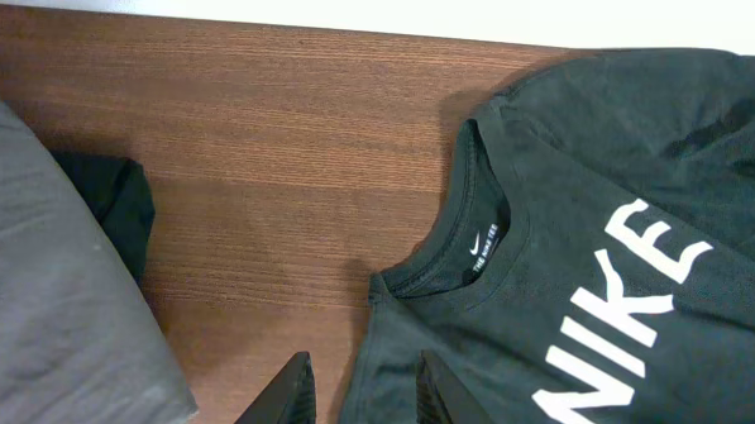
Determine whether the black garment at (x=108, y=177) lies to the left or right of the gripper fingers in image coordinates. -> Left
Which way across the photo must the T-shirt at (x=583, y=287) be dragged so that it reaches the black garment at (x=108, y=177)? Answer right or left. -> Left
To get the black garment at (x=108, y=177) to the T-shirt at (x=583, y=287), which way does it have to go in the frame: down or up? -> Down
